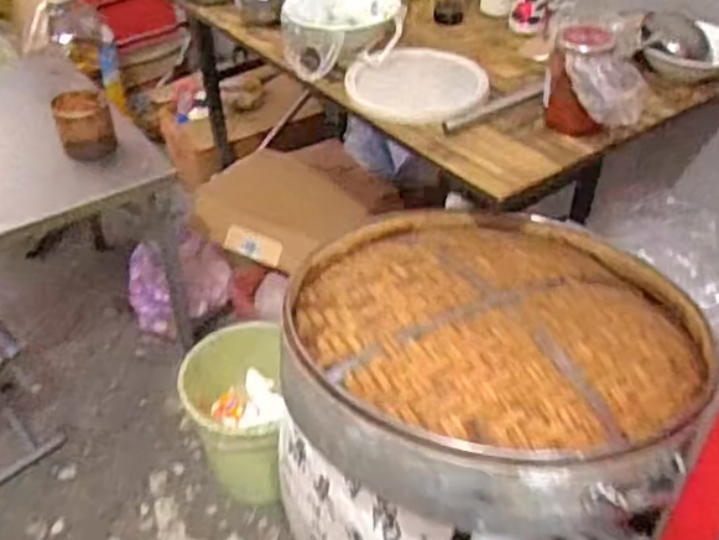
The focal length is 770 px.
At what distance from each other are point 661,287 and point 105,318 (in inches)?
49.46

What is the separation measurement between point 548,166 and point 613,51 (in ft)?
0.550

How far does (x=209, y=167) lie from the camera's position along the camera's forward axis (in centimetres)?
197.2

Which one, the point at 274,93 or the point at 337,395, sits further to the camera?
the point at 274,93

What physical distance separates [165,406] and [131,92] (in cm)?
129.7

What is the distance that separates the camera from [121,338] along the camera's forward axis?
173.7 centimetres

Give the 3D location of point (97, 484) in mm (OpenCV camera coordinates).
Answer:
(-497, 407, 1464)

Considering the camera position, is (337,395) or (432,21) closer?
(337,395)

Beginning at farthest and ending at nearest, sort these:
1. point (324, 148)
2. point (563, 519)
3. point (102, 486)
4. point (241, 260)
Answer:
point (324, 148) → point (241, 260) → point (102, 486) → point (563, 519)

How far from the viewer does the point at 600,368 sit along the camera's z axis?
79.6 cm

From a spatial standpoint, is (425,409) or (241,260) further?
(241,260)

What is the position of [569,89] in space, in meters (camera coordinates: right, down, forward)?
(0.287, -0.246, 1.061)

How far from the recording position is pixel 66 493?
1452 millimetres

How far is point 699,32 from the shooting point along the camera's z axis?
120.4 centimetres

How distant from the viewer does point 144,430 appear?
154.3cm

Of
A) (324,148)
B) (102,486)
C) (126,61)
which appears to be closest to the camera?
(102,486)

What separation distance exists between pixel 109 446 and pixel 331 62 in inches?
33.66

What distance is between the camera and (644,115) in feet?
3.710

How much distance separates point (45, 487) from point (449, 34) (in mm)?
1121

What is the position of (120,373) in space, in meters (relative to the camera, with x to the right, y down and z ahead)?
(-0.517, 0.224, 1.673)

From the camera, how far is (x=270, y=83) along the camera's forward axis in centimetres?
205.3

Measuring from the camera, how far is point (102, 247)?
75.96 inches

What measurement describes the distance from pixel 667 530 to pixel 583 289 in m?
0.280
